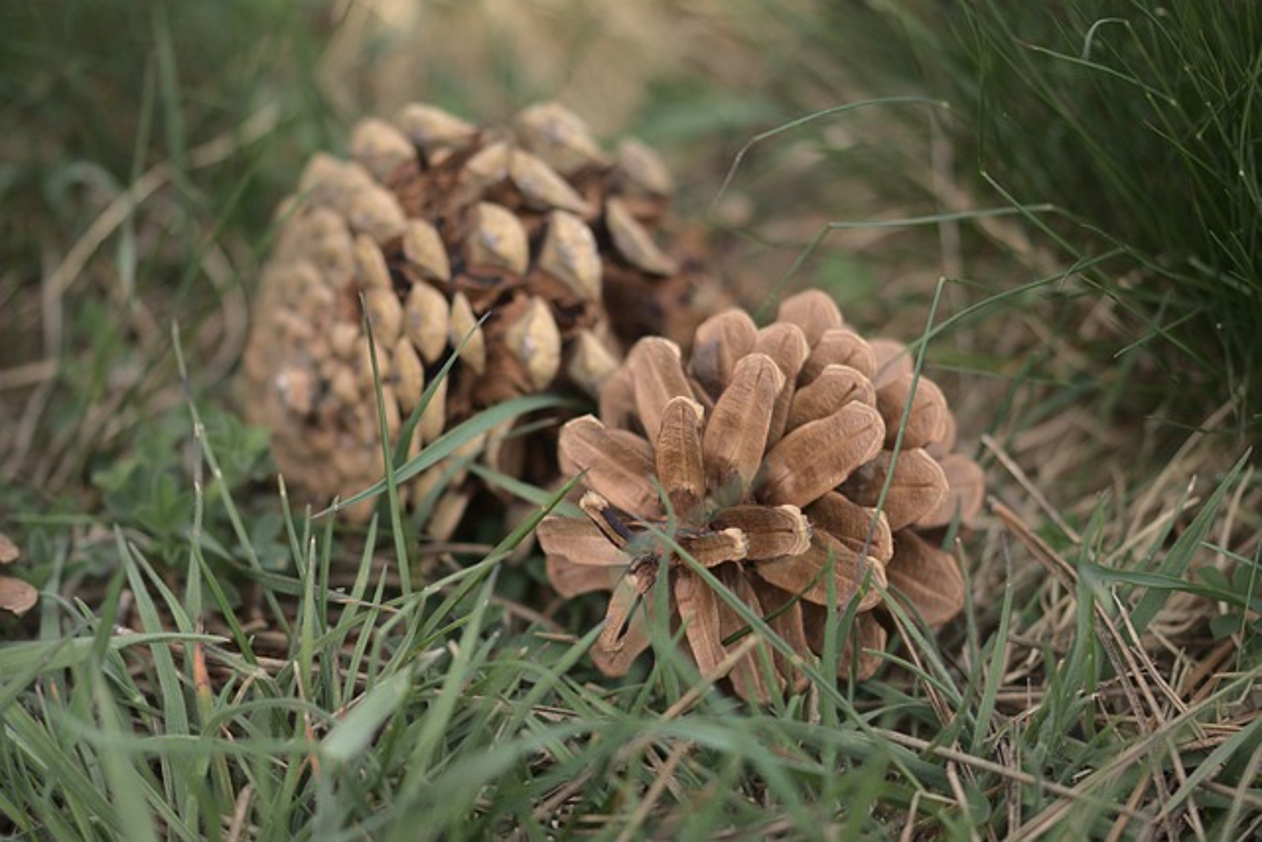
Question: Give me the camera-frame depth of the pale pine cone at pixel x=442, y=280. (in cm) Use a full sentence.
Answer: The pale pine cone at pixel x=442, y=280 appears at a camera distance of 28.7 centimetres.

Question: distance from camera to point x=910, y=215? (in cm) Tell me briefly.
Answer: Point x=910, y=215 sits 35.3 centimetres from the camera.

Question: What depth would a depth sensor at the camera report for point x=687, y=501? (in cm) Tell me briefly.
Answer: The camera is separated from point x=687, y=501 by 26.1 centimetres.

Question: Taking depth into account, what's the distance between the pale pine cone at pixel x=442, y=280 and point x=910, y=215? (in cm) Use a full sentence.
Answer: The estimated distance from point x=910, y=215 to the pale pine cone at pixel x=442, y=280 is 11.0 centimetres.

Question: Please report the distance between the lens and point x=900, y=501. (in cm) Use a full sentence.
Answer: From the viewpoint of this photo, point x=900, y=501 is 26.2 centimetres away.

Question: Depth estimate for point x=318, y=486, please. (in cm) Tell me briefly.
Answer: The distance between the lens and point x=318, y=486 is 29.5 centimetres.

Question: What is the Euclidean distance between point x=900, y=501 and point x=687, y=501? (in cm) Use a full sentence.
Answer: Measured point to point, point x=900, y=501 and point x=687, y=501 are 3.2 centimetres apart.

